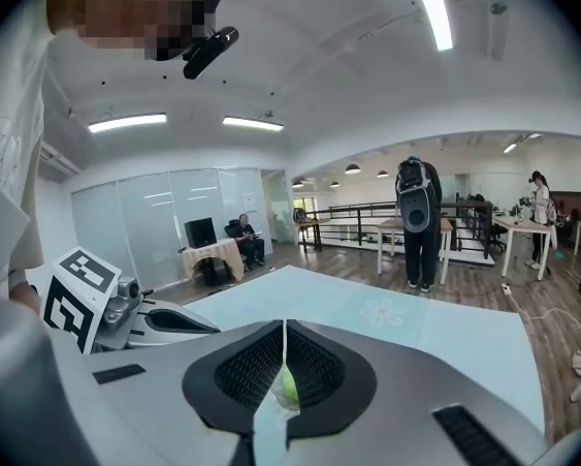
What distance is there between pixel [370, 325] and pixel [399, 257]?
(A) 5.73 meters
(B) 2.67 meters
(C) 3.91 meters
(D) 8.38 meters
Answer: B
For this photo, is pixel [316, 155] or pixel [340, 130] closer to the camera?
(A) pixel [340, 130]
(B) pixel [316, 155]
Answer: A
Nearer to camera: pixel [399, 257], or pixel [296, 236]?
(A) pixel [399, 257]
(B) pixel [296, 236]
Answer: A
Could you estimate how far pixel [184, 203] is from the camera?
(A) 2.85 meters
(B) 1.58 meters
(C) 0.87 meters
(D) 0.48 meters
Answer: A
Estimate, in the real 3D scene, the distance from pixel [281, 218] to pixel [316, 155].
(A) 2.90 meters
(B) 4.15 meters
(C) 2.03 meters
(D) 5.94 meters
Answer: C
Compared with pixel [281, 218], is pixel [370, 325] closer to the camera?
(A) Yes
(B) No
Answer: A
